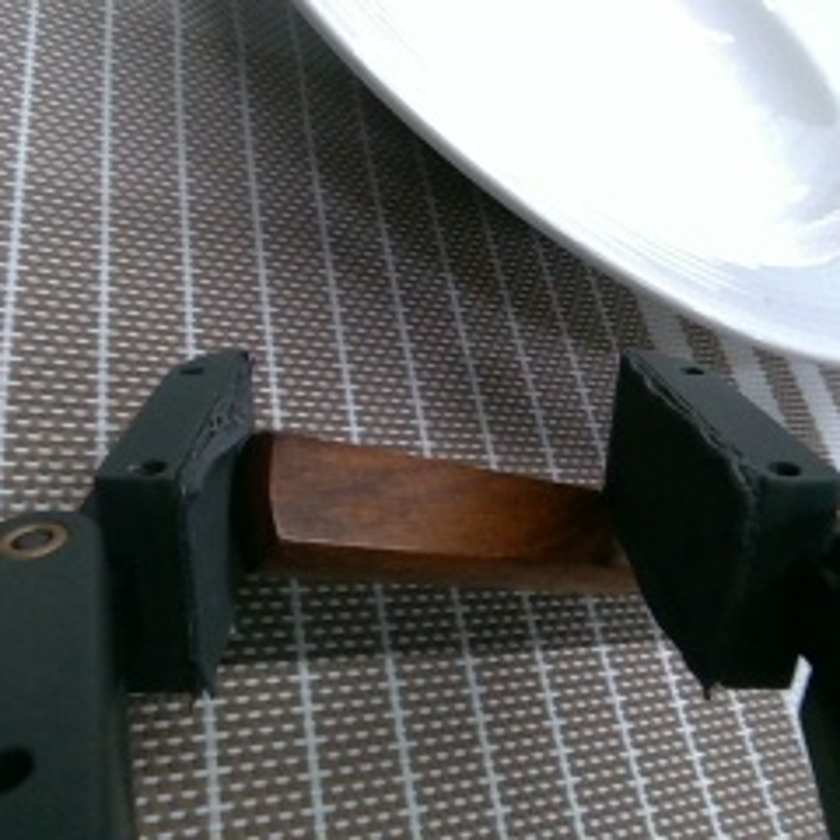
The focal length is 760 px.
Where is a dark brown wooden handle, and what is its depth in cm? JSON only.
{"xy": [365, 516], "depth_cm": 9.0}
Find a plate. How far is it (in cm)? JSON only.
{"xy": [708, 134], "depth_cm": 20.7}
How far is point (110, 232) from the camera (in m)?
0.12
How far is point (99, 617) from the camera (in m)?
0.06
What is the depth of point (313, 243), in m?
0.14
